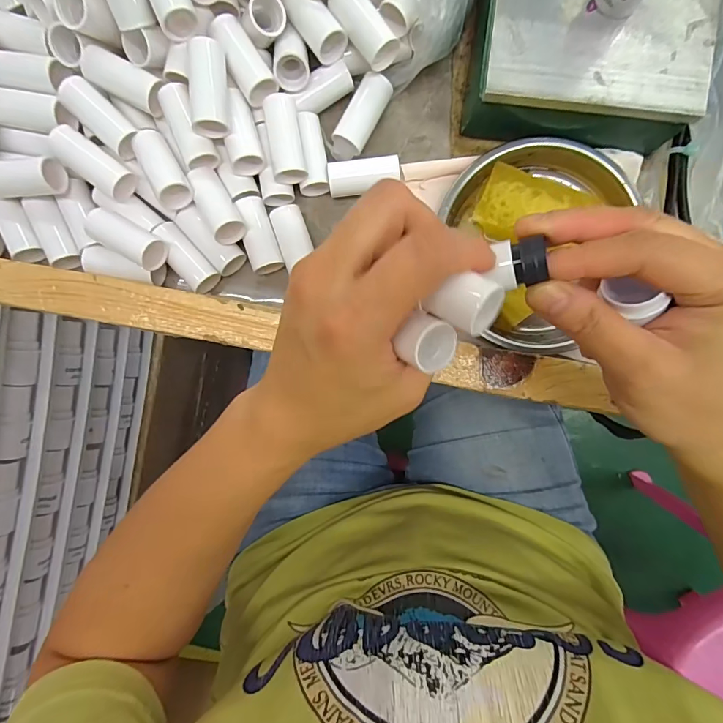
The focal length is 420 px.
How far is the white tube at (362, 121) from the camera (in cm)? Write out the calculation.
Edge pixels: (383, 75), (337, 159)
Actual span: about 6.2 cm
Span in the image = sqrt((383 - 337)^2 + (159 - 75)^2) = 96 px
Distance from the camera = focal length * actual span / span in the image = 420 * 6.2 / 96 = 27.1 cm
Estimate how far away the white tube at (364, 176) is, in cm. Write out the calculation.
Edge pixels: (328, 181), (401, 172)
Actual span: about 4.8 cm
Span in the image = sqrt((401 - 328)^2 + (181 - 172)^2) = 74 px
Distance from the camera = focal length * actual span / span in the image = 420 * 4.8 / 74 = 27.2 cm
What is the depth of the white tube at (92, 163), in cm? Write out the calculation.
Edge pixels: (50, 134), (133, 194)
Actual span: about 6.2 cm
Span in the image = sqrt((133 - 50)^2 + (194 - 134)^2) = 102 px
Distance from the camera = focal length * actual span / span in the image = 420 * 6.2 / 102 = 25.5 cm
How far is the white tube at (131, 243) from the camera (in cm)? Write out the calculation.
Edge pixels: (86, 216), (166, 260)
Actual span: about 5.7 cm
Span in the image = sqrt((166 - 86)^2 + (260 - 216)^2) = 91 px
Distance from the camera = focal length * actual span / span in the image = 420 * 5.7 / 91 = 26.3 cm
